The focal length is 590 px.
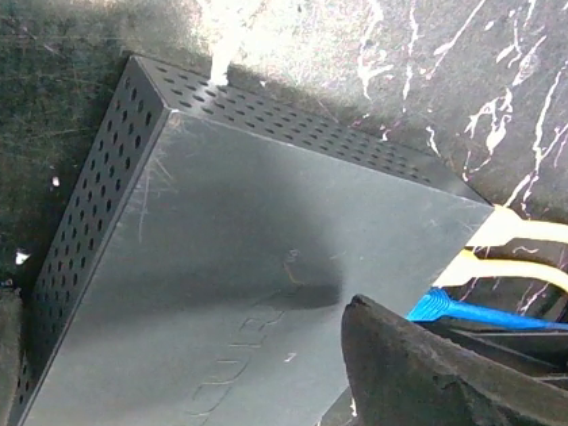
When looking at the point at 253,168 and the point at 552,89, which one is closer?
the point at 253,168

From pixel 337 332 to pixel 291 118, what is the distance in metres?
0.065

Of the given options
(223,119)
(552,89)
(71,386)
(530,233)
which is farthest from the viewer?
(530,233)

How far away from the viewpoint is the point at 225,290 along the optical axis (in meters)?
0.134

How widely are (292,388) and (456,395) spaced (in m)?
0.091

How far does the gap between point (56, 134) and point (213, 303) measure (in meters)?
0.052

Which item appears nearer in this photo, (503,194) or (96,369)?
(96,369)

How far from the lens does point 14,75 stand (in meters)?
0.108

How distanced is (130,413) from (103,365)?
2.3cm

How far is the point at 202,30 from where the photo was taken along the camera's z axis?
0.121m

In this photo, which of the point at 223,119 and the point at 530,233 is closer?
the point at 223,119

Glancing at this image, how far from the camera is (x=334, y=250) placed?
14.3 centimetres

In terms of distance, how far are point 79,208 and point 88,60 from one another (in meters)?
0.032

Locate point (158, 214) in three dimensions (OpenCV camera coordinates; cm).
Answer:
(-2.4, 0.0, 11.2)

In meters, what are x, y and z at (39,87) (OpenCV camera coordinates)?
(-0.049, -0.025, 0.112)

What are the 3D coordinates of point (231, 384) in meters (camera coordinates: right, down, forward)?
(-0.015, 0.047, 0.159)

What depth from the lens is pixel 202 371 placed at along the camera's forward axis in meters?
0.149

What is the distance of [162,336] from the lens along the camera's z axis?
0.135 metres

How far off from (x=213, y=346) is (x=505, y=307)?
0.156 m

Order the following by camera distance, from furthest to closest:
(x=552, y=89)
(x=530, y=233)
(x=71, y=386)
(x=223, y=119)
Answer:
(x=530, y=233) → (x=552, y=89) → (x=71, y=386) → (x=223, y=119)

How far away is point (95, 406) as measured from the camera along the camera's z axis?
0.456 ft

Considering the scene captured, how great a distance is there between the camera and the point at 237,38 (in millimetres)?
126

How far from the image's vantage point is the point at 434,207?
15.0 cm
